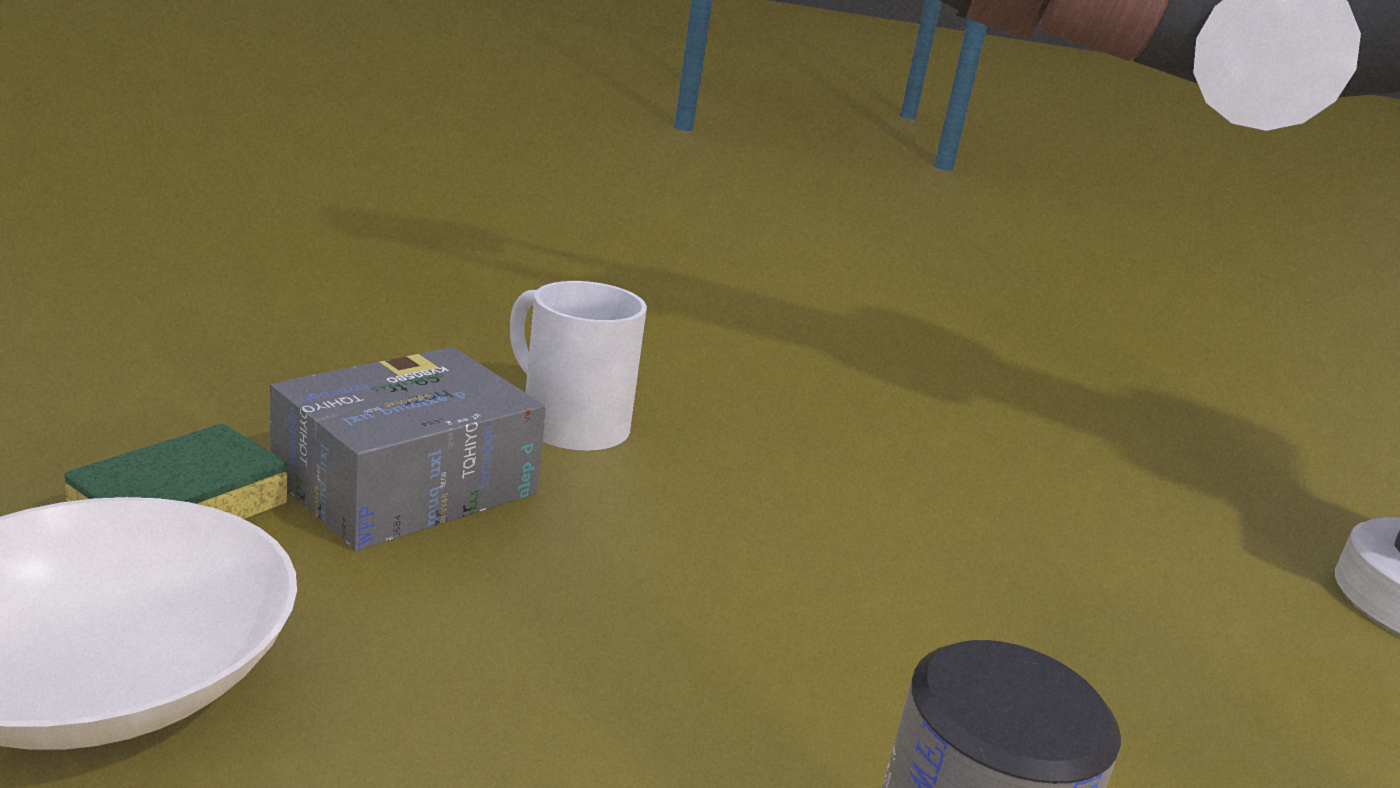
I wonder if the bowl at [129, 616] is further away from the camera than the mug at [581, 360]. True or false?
false
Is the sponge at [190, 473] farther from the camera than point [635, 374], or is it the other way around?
point [635, 374]
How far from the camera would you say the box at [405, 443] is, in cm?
around 60 centimeters
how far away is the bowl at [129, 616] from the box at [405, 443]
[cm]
around 15 centimeters
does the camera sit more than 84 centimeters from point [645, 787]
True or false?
false
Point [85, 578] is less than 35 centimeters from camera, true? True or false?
false
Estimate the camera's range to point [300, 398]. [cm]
around 62 centimeters
